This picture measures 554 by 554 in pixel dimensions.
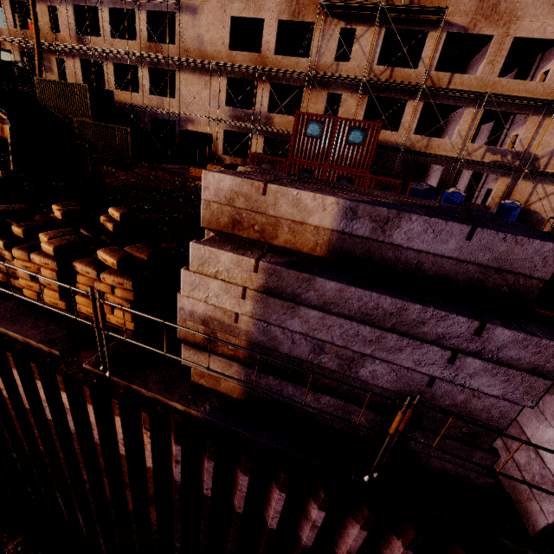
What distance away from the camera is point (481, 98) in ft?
62.6

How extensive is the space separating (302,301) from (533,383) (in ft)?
7.74

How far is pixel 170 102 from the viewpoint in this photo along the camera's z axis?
2602 cm

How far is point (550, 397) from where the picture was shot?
126 inches

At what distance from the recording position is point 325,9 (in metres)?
19.8

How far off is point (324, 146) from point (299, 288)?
15467mm

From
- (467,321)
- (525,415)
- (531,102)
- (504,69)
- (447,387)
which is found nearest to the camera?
(467,321)

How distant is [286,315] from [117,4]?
115 ft

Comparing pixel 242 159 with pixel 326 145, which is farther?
pixel 242 159

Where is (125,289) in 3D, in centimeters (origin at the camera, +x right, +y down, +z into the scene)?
(-248, 21, 455)

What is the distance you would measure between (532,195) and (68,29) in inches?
1676

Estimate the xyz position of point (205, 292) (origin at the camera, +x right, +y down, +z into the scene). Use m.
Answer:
(-0.90, 0.19, 3.49)

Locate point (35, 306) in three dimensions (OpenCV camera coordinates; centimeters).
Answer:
(-459, 57, 527)

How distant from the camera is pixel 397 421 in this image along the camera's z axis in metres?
2.86

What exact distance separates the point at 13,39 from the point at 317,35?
29.3m

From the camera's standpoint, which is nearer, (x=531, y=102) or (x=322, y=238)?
(x=322, y=238)

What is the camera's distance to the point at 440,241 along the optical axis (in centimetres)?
302

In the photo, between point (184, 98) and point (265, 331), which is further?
point (184, 98)

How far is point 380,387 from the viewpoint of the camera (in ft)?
10.7

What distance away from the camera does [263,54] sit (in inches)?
877

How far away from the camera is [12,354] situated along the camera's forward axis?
167 inches

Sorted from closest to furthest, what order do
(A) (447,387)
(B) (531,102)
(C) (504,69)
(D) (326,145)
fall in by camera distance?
(A) (447,387), (D) (326,145), (B) (531,102), (C) (504,69)

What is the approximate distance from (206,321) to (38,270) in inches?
138
